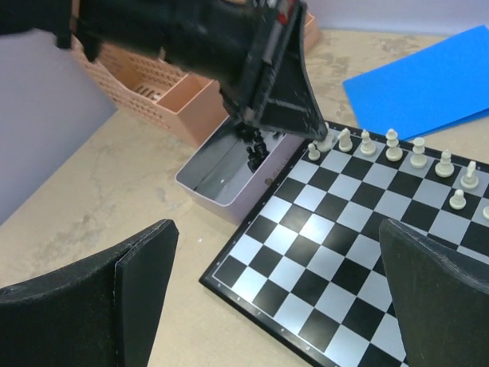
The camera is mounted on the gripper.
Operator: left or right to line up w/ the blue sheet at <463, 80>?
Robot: right
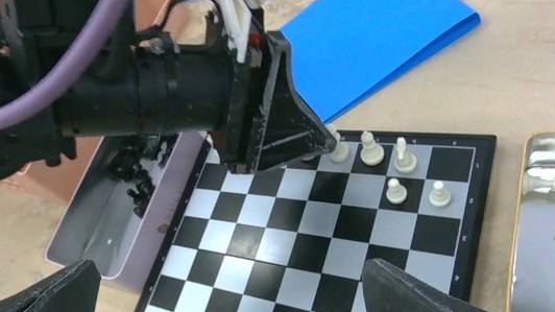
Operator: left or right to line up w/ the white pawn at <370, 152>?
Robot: right
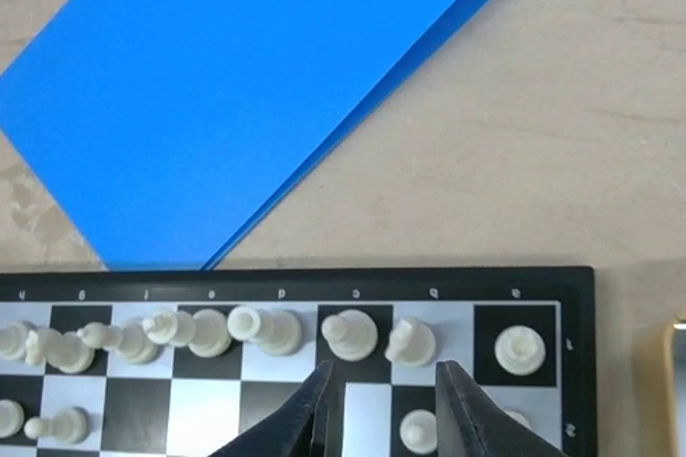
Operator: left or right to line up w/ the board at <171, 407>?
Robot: left
